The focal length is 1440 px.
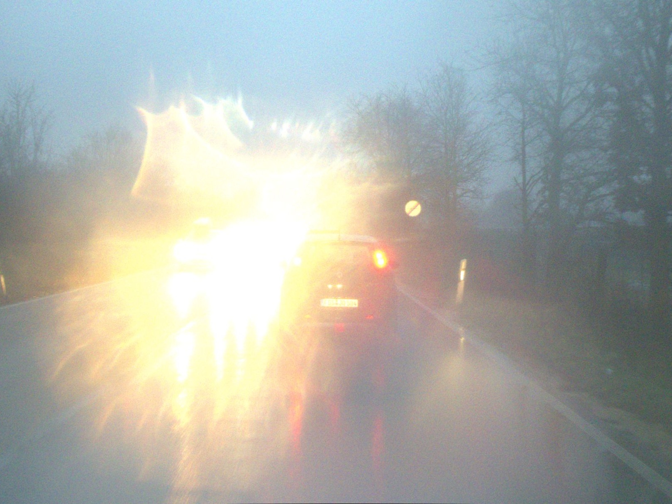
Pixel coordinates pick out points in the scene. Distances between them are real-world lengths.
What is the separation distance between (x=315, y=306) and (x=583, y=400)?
635 centimetres

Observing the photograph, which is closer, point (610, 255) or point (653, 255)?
point (653, 255)

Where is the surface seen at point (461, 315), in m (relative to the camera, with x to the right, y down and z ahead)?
(2.53, 1.27, 28.99)

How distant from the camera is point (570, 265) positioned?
126 ft

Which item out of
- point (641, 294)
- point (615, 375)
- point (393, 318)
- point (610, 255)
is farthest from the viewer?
point (610, 255)

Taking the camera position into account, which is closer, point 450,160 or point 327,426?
point 327,426

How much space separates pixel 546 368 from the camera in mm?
16529

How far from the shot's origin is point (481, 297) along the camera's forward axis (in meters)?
29.2

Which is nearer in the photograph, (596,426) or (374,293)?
(596,426)

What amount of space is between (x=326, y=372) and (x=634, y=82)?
38.6 feet

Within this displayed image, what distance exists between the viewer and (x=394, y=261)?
760 inches

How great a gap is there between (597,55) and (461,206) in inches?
896

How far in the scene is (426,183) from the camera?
52.3 m

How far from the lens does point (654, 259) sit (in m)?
28.5

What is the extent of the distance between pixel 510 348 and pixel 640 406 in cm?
712

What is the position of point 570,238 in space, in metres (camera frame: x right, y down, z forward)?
(6.27, -0.37, 38.44)

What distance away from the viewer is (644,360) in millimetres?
16787

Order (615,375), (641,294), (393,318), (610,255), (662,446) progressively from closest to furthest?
(662,446), (615,375), (393,318), (641,294), (610,255)

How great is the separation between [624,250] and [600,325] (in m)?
9.77

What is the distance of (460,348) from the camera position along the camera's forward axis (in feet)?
95.4

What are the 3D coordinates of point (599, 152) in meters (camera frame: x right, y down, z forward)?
(6.57, -2.46, 35.88)

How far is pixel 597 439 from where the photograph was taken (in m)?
10.7

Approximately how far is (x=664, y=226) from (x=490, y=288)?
3.66 meters
